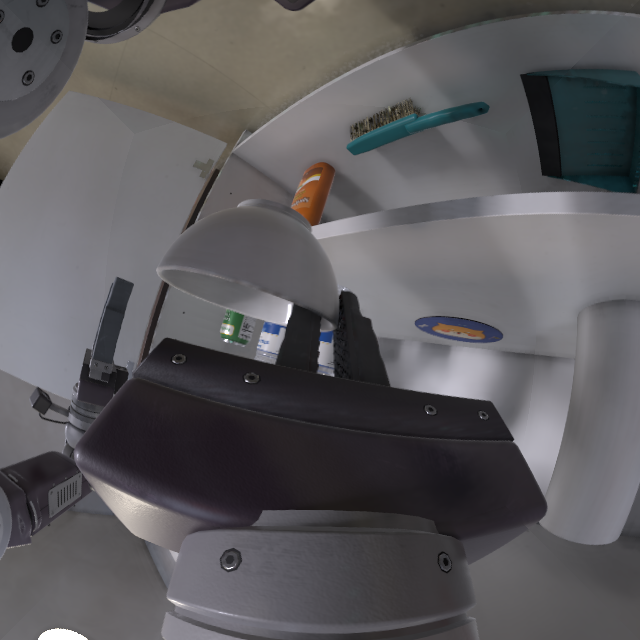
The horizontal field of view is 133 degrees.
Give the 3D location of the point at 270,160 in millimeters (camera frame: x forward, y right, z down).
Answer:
(623, -128, -413)

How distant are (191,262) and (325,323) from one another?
0.10 metres

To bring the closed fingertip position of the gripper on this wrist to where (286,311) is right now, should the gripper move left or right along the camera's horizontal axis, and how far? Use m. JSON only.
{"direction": "left", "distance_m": 0.031}

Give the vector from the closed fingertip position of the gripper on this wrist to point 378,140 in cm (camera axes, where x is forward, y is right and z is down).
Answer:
(23.1, 10.0, -31.3)

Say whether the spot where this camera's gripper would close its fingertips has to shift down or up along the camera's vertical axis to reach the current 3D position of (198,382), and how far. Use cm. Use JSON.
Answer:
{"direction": "down", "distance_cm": 2.6}

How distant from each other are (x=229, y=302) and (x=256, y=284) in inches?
4.34

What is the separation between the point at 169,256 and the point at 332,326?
0.10 metres

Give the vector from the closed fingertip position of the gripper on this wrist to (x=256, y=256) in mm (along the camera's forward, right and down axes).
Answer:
(-73, -32, -16)

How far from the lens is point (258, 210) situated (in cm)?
13.2

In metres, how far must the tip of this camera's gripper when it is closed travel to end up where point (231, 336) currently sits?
0.38

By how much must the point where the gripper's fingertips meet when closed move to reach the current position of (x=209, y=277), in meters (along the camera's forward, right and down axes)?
(0.008, -0.088, -0.021)

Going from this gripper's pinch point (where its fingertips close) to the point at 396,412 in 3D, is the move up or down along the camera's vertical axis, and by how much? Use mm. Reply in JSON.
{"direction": "down", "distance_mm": 35}

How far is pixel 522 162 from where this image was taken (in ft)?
1.25

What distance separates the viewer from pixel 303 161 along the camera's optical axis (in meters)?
0.60

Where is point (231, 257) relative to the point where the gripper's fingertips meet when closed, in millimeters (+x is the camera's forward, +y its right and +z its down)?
(-76, -42, -15)

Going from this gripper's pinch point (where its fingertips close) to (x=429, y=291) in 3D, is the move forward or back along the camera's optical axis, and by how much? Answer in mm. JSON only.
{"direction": "forward", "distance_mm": 119}

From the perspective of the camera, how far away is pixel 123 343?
18.86 inches

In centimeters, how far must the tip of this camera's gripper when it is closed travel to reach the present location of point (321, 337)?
17.2

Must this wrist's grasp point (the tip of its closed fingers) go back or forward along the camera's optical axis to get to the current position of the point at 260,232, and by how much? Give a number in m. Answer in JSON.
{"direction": "back", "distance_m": 0.067}

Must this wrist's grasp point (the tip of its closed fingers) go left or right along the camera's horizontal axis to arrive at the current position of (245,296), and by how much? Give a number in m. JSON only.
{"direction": "left", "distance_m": 0.065}
